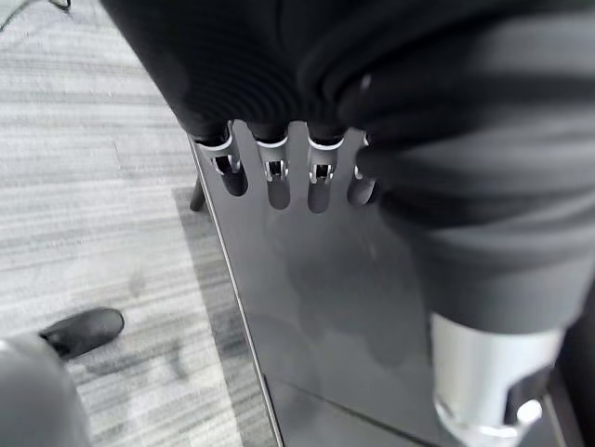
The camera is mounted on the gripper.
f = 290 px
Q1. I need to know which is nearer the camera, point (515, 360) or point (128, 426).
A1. Point (515, 360), I think.

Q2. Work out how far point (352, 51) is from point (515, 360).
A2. Close to 0.070 m.

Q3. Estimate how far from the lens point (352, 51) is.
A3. Point (352, 51) sits about 0.054 m away.

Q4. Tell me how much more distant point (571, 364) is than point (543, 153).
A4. My estimate is 0.099 m.

